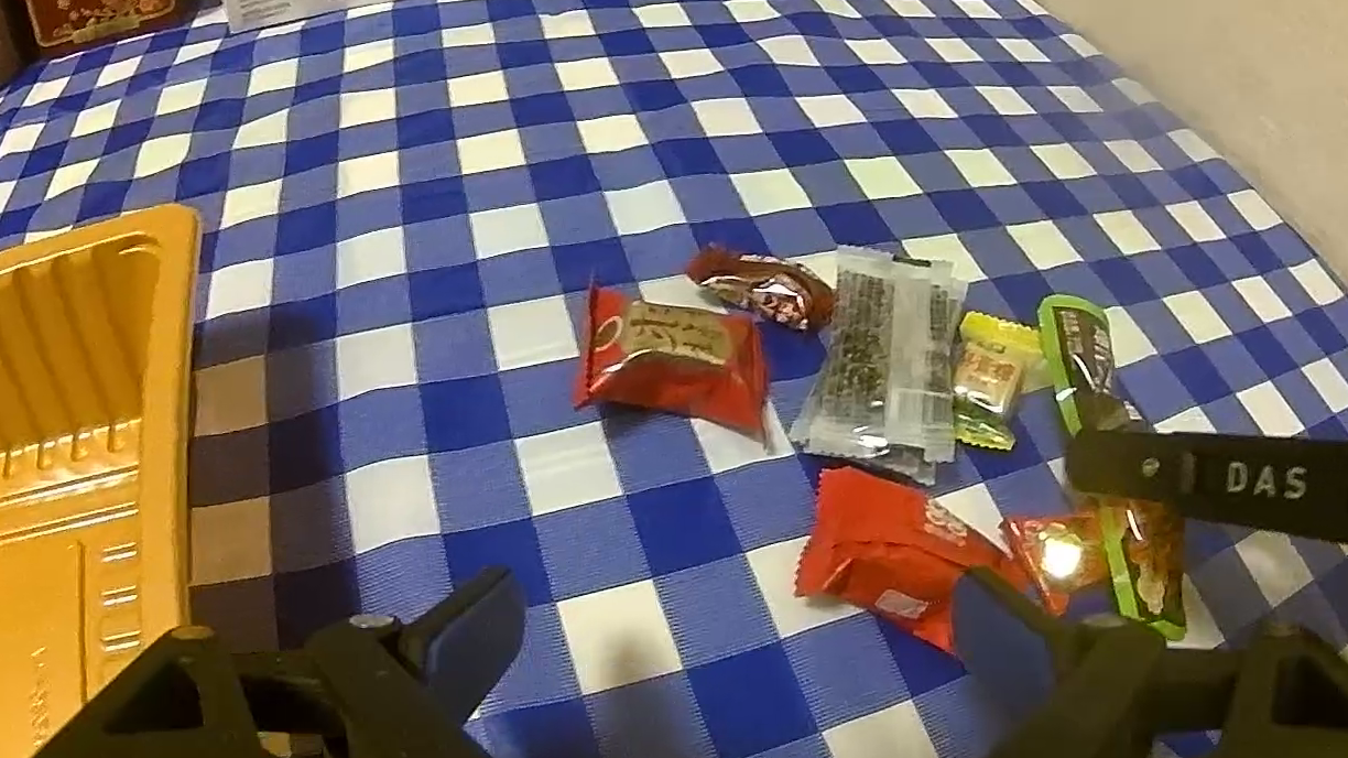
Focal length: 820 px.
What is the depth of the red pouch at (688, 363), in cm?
25.5
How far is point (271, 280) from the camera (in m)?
0.276
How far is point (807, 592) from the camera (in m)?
0.210
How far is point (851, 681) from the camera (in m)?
0.209
